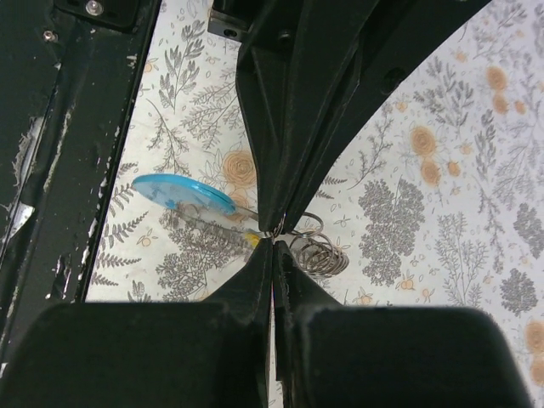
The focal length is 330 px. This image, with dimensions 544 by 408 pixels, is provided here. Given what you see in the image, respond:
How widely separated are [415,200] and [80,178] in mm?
355

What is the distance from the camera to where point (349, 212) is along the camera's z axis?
1.202 ft

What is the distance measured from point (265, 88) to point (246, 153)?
205 millimetres

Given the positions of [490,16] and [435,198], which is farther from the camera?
[490,16]

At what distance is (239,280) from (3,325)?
0.874 feet

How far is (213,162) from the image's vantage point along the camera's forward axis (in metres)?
0.331

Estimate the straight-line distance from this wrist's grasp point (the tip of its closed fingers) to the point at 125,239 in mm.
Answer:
197

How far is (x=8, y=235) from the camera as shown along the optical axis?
266 millimetres

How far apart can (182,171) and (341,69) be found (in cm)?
23.9

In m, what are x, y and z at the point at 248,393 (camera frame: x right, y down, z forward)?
(-0.005, 0.035, 0.062)

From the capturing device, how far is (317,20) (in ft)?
0.315

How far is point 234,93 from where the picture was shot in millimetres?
350

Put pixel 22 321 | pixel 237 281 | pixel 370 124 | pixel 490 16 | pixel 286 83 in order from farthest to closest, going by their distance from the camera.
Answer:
pixel 490 16
pixel 370 124
pixel 22 321
pixel 286 83
pixel 237 281

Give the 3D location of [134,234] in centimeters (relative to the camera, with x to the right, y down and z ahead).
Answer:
(-12.6, 2.4, 29.8)

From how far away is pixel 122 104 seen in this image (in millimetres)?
314

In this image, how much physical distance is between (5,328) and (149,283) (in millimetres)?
109

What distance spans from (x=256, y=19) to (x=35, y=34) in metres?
0.277

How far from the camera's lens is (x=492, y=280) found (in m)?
0.410

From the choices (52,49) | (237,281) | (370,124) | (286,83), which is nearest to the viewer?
(237,281)

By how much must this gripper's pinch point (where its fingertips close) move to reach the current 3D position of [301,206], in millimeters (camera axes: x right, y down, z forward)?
(12, -19, -5)

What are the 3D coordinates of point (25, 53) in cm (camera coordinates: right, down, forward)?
(-22.3, -13.8, 29.3)

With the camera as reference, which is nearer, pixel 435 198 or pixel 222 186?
pixel 222 186

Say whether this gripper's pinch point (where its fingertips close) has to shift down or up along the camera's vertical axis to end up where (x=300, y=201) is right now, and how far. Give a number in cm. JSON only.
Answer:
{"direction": "up", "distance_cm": 2.1}

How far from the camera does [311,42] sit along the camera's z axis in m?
0.100

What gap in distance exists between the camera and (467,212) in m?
0.416

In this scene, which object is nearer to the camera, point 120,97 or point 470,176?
point 120,97

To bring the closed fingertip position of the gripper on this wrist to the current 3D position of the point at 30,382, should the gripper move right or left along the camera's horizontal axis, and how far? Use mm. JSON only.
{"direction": "left", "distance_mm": 21}
